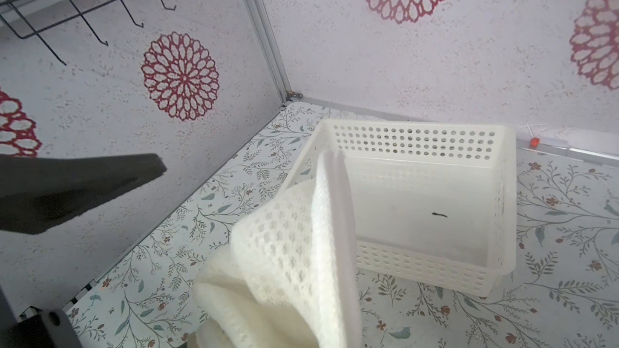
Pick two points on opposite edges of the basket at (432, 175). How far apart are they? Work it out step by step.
Physical span: about 26.3 cm
Edges: (396, 275), (402, 121)
Span in the image = sqrt((402 - 396)^2 + (275 - 121)^2) = 154 px
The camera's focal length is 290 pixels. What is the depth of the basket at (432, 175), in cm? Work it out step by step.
Distance from the camera = focal length * physical span / span in the image = 290 * 26.3 / 154 = 49.5 cm
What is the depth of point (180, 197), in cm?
72.0
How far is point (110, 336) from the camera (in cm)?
47.2
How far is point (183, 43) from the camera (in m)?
0.620
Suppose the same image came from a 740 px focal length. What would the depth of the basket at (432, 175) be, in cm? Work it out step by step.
Distance from the camera = focal length * physical span / span in the image = 740 * 26.3 / 154 = 126.4 cm
